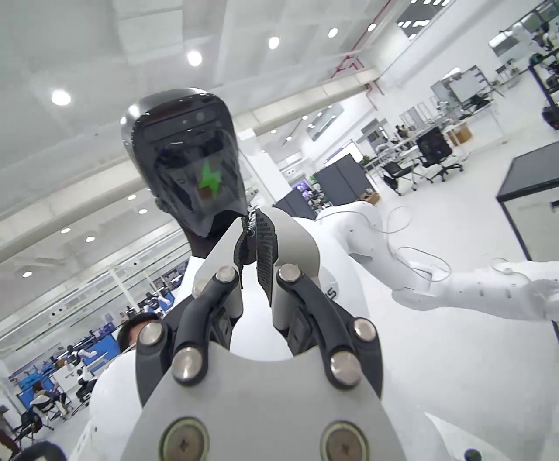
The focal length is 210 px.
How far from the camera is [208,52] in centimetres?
375.5

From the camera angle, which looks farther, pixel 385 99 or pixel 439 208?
pixel 385 99

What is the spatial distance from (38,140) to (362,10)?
765.1 cm

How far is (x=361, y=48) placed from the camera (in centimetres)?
626.5

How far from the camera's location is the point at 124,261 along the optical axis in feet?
19.93

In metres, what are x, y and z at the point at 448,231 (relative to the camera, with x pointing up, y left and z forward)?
(-0.093, -2.109, 2.287)

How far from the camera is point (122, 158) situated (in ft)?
14.58

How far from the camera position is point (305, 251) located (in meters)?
0.10

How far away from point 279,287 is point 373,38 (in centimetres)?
895.1

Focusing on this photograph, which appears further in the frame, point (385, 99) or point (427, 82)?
point (385, 99)

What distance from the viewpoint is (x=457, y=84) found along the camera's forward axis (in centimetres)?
406.7

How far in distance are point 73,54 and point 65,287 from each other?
573.2 cm

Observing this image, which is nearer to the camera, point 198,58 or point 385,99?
point 198,58

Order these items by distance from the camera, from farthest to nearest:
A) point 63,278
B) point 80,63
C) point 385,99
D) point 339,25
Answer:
point 385,99, point 63,278, point 339,25, point 80,63

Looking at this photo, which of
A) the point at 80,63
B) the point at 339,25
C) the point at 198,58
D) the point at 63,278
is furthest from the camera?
the point at 63,278

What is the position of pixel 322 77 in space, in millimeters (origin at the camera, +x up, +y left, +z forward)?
(4713, -1787, 6509)

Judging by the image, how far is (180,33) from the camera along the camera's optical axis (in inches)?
125.82

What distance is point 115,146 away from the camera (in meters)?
4.30

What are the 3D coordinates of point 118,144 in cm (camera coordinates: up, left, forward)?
(164.2, 308.2, 429.8)

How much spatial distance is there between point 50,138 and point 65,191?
1.19m

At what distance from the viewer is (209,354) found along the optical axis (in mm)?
61

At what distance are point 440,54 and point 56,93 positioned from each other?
8.34 meters

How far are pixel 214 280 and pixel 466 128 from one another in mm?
5008
